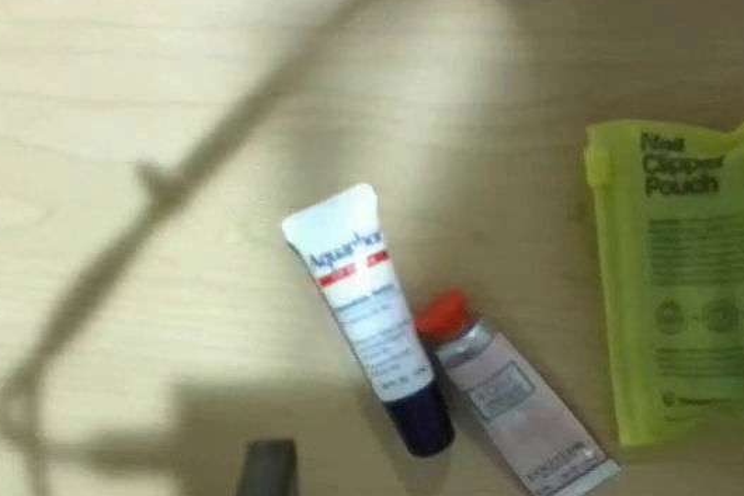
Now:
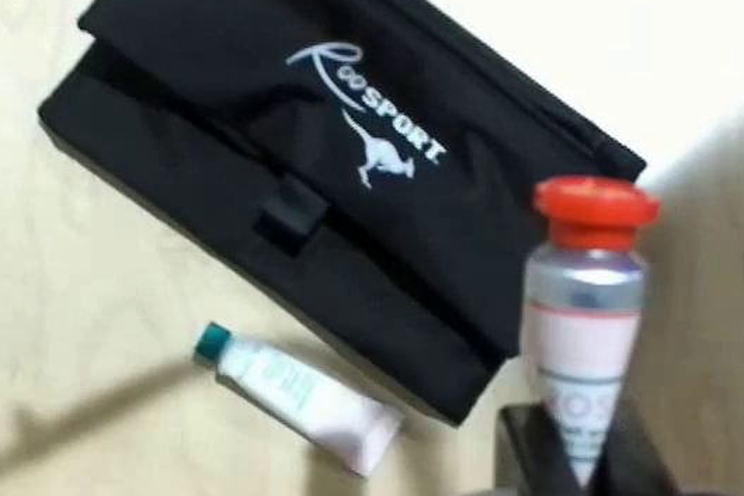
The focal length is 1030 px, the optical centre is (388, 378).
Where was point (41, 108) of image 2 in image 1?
out of view
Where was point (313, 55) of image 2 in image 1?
out of view
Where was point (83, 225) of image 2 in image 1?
out of view
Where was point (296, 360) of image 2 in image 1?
out of view
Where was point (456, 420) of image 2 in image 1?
out of view
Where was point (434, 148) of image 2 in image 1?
out of view
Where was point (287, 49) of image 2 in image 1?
out of view
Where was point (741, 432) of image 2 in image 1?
out of view
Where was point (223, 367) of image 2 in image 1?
out of view
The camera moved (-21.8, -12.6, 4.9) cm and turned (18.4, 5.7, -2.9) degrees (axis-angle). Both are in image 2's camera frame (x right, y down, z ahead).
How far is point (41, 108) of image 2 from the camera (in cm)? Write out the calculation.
Match in image 1: out of view, so can't triangulate
Depth by eye ~ 33.2 cm
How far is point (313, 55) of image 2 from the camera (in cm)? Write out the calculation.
Match in image 1: out of view, so can't triangulate
Depth by eye ~ 31.8 cm
